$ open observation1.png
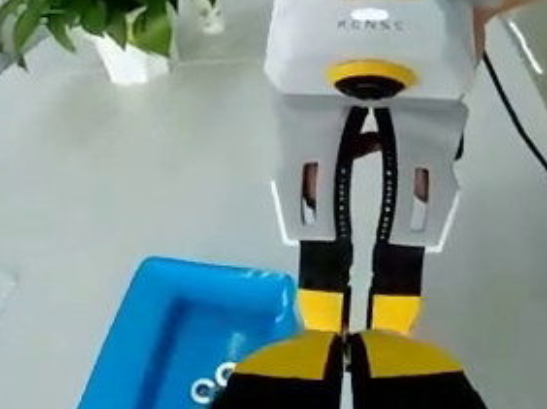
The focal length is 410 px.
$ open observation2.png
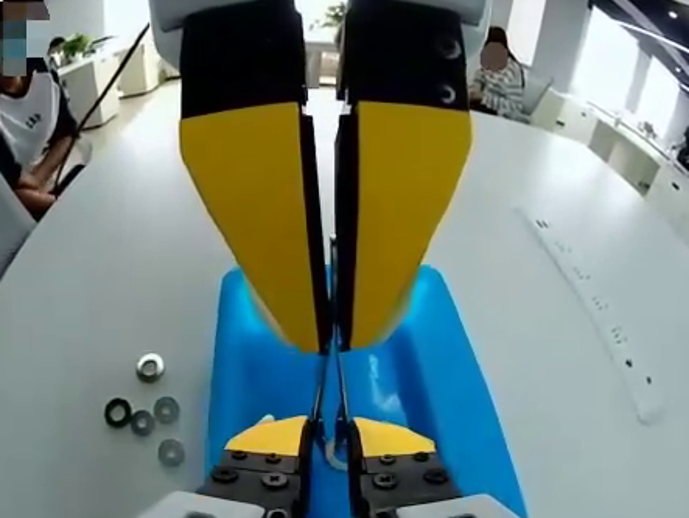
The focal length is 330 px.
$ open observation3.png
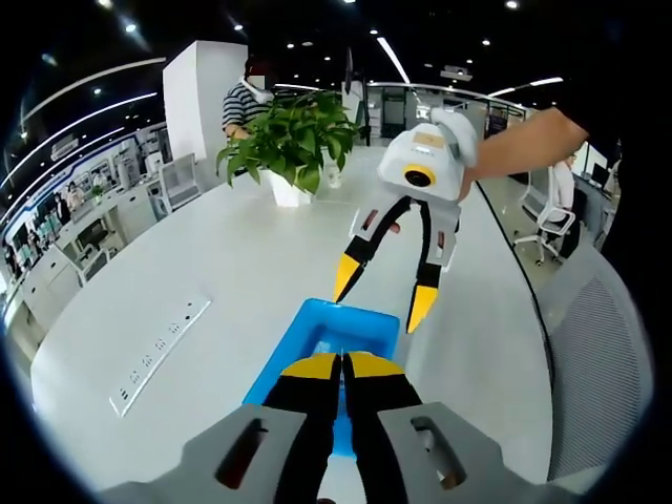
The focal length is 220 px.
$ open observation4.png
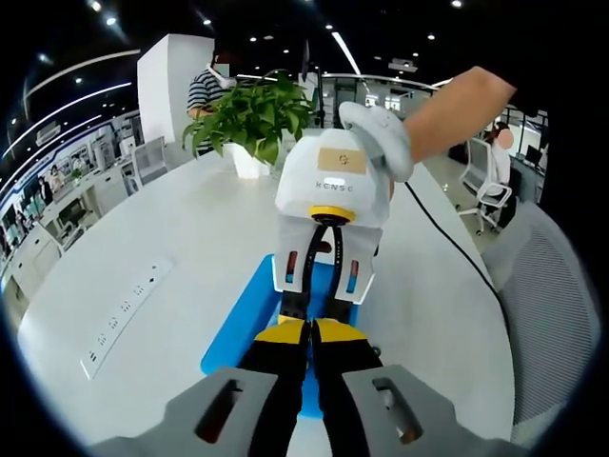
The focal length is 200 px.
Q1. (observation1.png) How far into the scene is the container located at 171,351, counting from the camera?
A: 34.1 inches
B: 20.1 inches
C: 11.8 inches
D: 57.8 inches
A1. C

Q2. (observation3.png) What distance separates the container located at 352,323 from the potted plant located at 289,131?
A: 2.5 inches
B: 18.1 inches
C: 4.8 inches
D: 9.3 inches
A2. B

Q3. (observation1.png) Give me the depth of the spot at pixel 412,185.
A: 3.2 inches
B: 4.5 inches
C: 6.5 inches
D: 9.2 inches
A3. C

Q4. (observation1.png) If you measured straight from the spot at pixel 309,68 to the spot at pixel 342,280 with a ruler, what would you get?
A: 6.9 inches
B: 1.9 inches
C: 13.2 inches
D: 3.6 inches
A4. D

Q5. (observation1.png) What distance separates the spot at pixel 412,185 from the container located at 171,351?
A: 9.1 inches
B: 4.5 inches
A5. A

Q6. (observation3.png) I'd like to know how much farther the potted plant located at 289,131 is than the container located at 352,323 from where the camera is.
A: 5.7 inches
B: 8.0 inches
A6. B

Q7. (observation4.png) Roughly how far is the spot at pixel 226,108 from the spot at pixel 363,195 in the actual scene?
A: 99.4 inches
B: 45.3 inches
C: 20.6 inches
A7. C

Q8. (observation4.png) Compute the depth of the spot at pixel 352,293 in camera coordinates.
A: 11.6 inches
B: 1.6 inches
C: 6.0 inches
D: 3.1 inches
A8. C

